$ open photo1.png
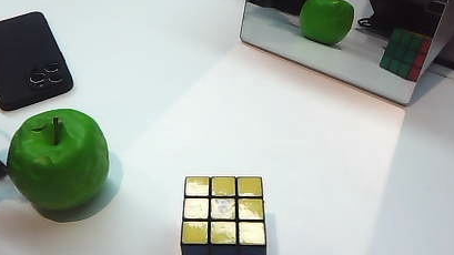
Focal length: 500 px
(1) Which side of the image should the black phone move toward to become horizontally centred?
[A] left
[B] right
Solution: [B] right
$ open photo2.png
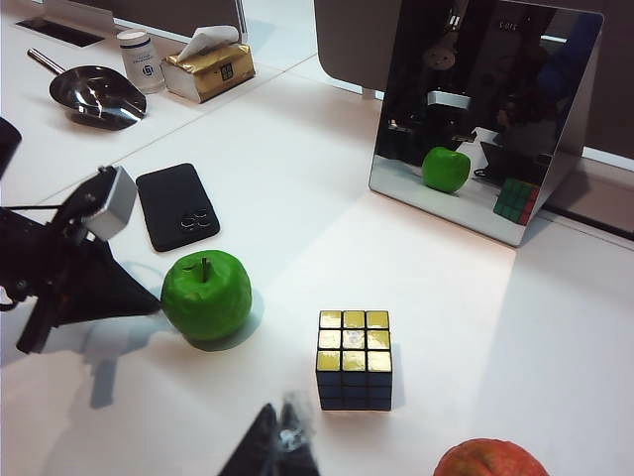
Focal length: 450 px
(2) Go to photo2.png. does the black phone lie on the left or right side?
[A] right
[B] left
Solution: [B] left
